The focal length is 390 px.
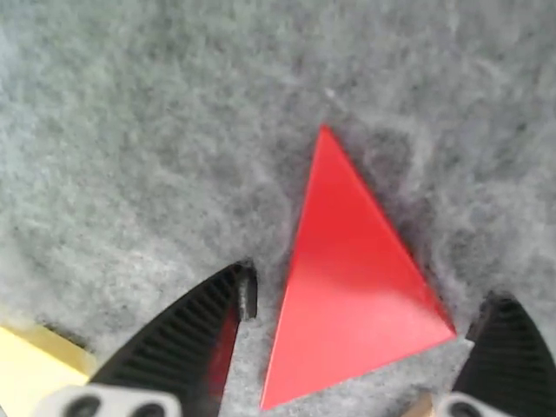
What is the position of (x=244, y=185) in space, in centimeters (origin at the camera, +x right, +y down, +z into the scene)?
(-1.1, -0.6, 10.6)

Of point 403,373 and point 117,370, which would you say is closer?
point 117,370

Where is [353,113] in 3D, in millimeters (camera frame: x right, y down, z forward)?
(16, -23, 94)

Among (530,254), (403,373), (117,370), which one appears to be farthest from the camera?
(403,373)

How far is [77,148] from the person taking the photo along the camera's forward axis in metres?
0.108

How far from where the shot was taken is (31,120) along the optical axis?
10.7cm

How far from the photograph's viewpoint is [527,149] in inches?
3.62

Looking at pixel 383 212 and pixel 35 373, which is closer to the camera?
pixel 383 212

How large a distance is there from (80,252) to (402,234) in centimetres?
9.7

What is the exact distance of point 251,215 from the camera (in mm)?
109

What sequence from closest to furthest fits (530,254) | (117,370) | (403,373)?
(117,370), (530,254), (403,373)

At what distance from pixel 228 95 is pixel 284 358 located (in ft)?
0.270

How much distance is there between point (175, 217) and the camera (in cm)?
11.2

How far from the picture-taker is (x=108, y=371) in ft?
0.260

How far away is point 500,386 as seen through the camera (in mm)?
80

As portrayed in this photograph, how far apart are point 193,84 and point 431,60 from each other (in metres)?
0.056

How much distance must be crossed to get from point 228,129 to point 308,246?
3.8cm

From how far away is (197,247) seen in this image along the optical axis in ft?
0.378

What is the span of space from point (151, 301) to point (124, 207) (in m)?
0.032

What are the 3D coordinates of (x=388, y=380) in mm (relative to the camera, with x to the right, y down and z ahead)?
(33, 55, 126)

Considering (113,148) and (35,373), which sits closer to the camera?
(113,148)

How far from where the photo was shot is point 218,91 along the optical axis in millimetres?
97

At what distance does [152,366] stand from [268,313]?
0.044 meters
